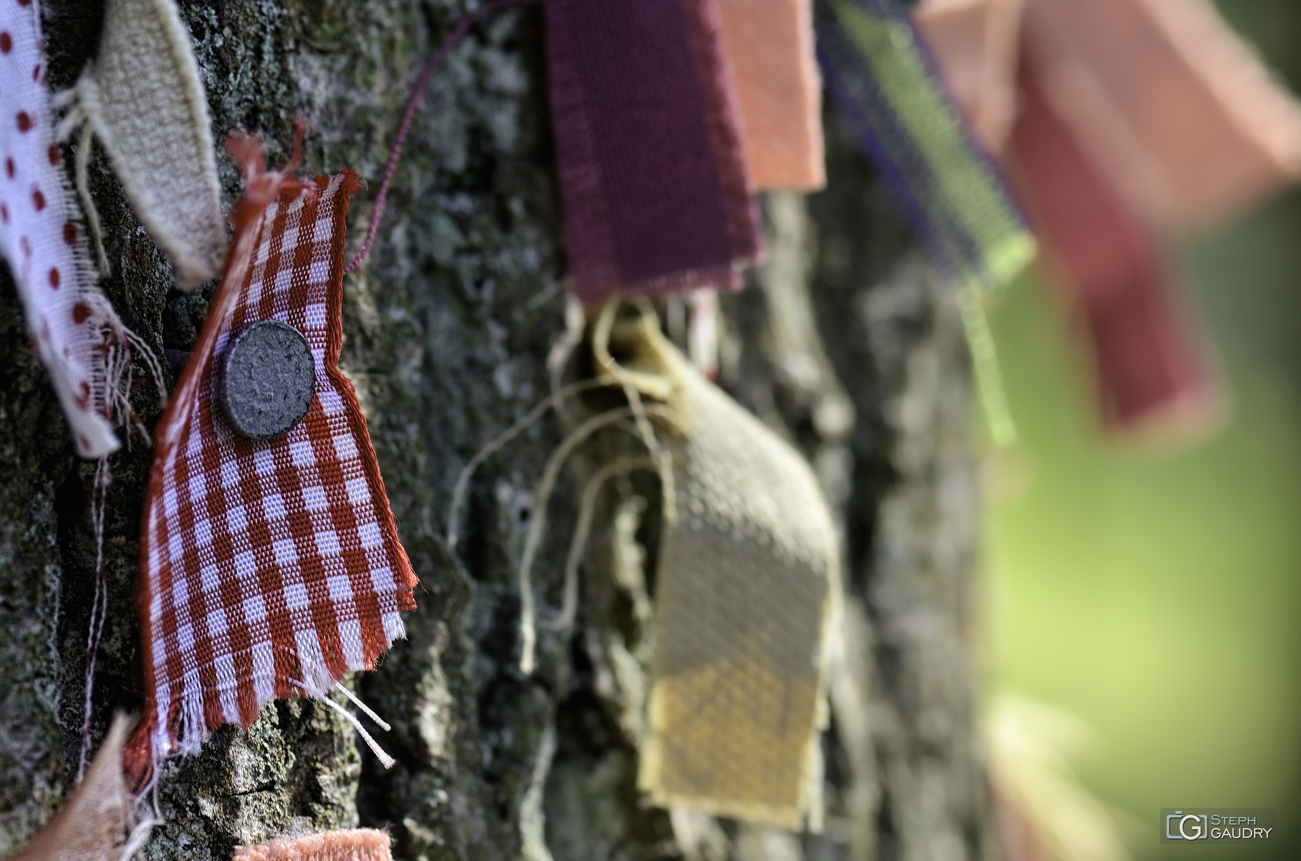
Hey, how wide's the dark metal disc seen at [267, 380]? Reply in plain English. I'd say 1.1 cm.
Hey, how wide's the beige knitted fabric strip seen at [737, 610]? Reply in plain English. I'd say 2.0 cm.
Distance, the dark metal disc seen at [267, 380] to the beige knitted fabric strip seen at [737, 610]? Reply in plain English. Around 6.1 cm, point to point.
Tell me the distance between the camera and the beige knitted fabric strip seen at [737, 610]. Reply in plain English. Close to 18.6 cm.
